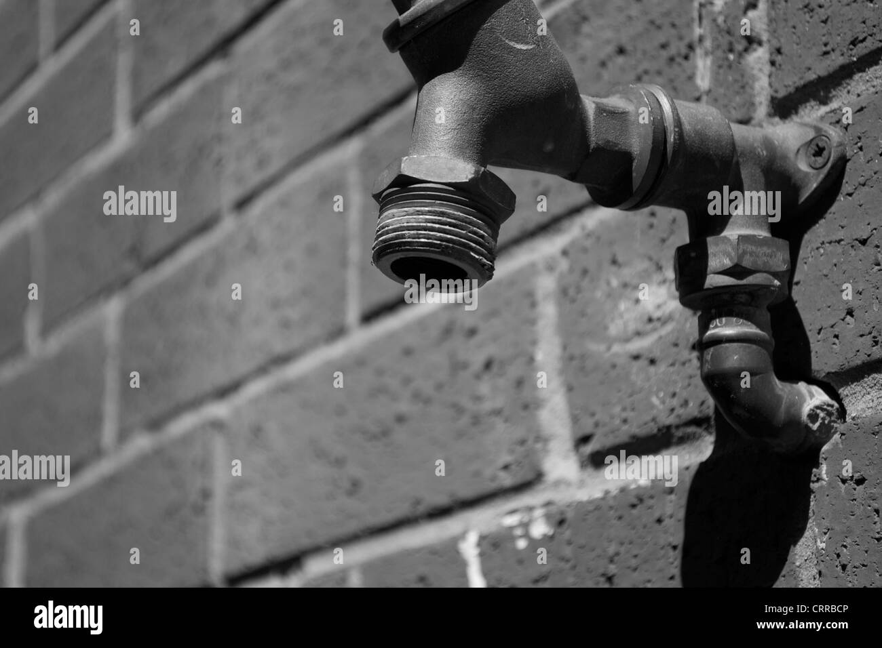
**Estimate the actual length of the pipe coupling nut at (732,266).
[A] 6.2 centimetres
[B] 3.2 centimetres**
B

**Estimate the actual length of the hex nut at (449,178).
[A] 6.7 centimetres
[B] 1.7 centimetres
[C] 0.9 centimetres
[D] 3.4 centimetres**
D

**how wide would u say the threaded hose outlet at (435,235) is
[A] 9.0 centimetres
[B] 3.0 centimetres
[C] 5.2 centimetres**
B

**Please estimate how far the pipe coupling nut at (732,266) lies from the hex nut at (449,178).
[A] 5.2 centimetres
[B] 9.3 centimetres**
B

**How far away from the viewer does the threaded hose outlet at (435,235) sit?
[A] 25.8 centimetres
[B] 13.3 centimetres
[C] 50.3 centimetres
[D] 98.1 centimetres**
C

